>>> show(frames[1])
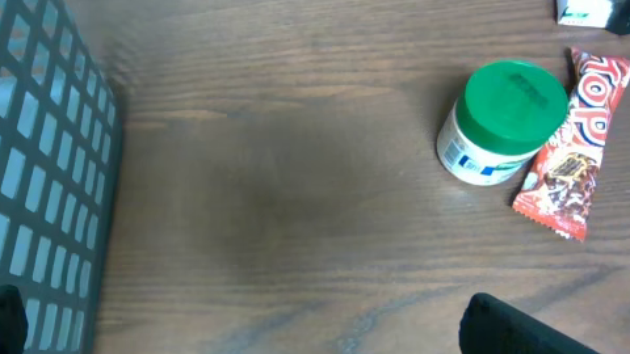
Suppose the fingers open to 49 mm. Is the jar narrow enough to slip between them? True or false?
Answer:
False.
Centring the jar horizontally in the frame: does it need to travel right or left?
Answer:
Left.
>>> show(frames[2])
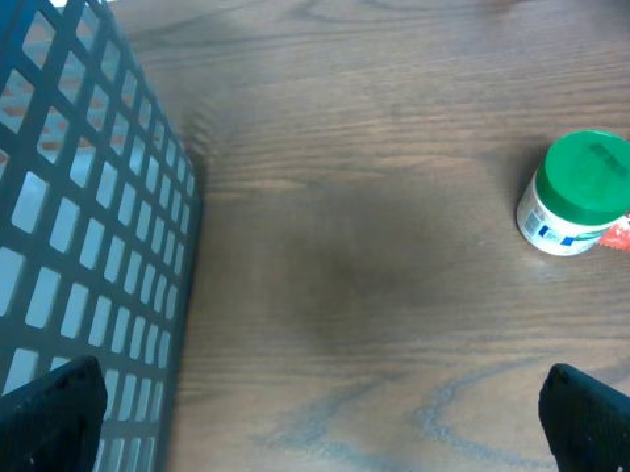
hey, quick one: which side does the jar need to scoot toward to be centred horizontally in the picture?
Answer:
Left.
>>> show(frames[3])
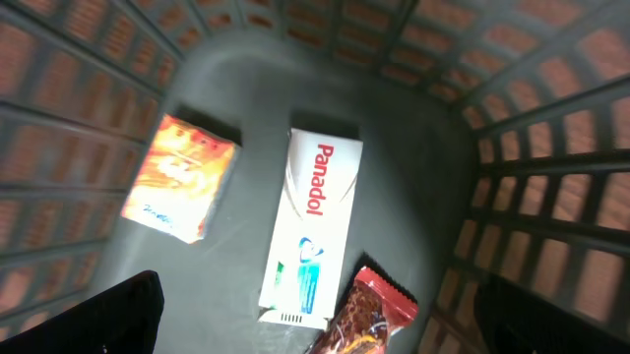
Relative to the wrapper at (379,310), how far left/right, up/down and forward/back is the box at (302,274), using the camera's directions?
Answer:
Left by 53 mm; up by 25 mm; forward by 2 mm.
